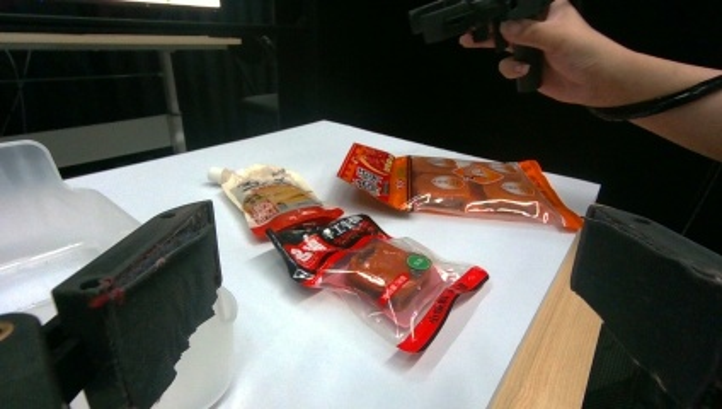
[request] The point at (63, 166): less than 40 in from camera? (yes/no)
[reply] No
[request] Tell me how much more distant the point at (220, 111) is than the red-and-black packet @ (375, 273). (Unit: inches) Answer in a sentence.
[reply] The range offset of the point at (220, 111) beyond the red-and-black packet @ (375, 273) is 83.7 in.
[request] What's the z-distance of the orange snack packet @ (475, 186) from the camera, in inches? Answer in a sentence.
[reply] The photo places the orange snack packet @ (475, 186) at a depth of 16.7 in.
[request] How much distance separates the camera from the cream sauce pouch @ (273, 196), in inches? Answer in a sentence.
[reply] The range from the camera to the cream sauce pouch @ (273, 196) is 14.8 in.
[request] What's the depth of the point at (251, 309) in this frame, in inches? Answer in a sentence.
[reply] The camera sees the point at (251, 309) at a depth of 10.0 in.
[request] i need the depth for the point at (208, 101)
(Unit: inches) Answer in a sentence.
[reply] From the lens, the point at (208, 101) is about 90.7 in away.
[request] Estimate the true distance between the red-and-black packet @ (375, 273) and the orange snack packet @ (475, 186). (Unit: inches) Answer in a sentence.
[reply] From the red-and-black packet @ (375, 273) to the orange snack packet @ (475, 186) it is 8.4 in.
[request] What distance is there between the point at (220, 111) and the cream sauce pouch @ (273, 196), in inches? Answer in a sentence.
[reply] The distance from the point at (220, 111) to the cream sauce pouch @ (273, 196) is 88.8 in.
